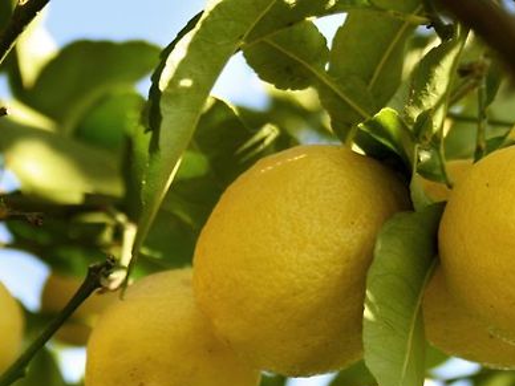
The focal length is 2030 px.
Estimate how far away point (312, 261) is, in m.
0.61
